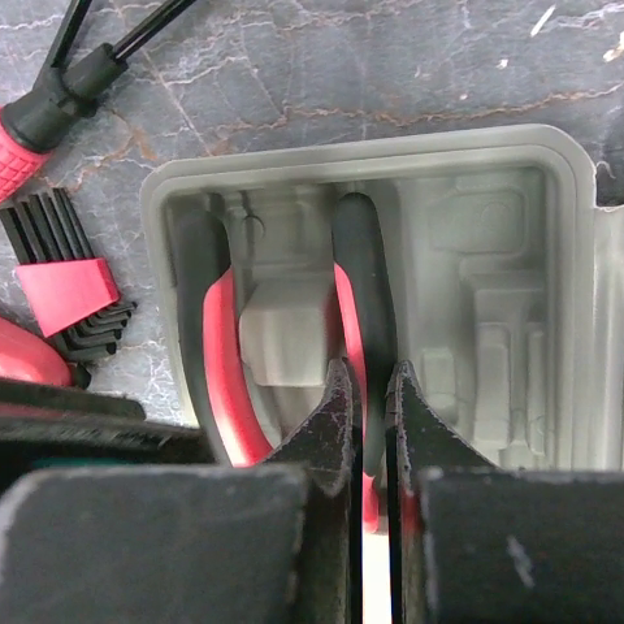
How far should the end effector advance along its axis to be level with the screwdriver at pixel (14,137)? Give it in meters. 0.063 m
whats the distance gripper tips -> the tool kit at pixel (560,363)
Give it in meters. 0.051 m
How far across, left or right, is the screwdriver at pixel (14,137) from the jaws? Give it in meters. 0.112 m left
